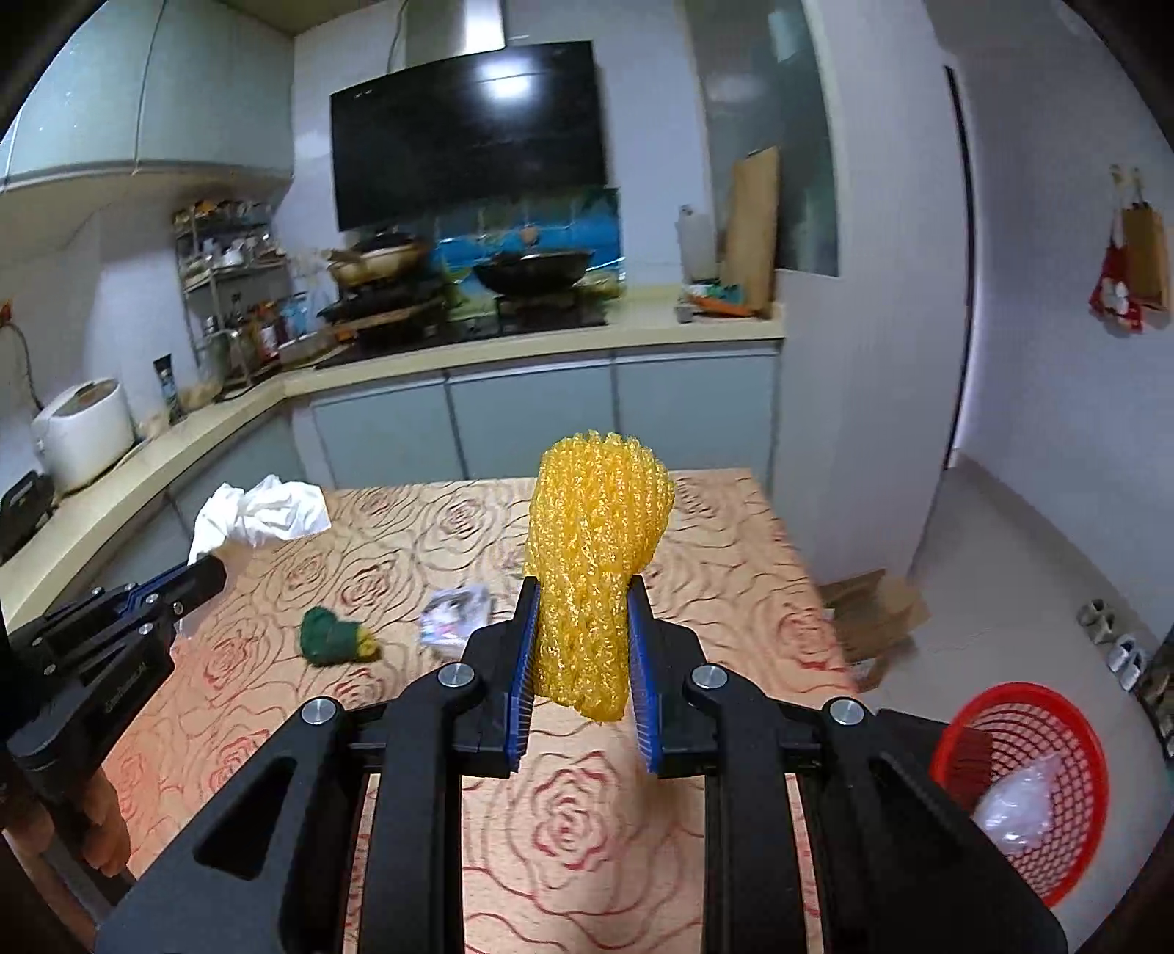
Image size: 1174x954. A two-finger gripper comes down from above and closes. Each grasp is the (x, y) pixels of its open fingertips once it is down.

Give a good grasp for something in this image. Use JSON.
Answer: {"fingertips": [[337, 671], [347, 616]]}

